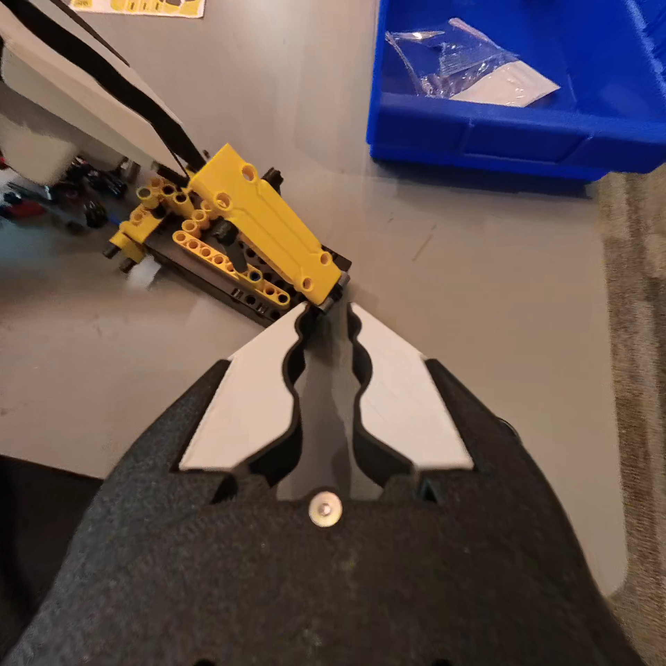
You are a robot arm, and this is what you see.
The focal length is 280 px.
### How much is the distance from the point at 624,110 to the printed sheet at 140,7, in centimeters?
Around 42.2 cm, point to point.

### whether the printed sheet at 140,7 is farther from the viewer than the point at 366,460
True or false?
true

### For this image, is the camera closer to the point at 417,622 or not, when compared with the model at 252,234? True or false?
true

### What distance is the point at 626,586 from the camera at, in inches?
30.8 in or so.

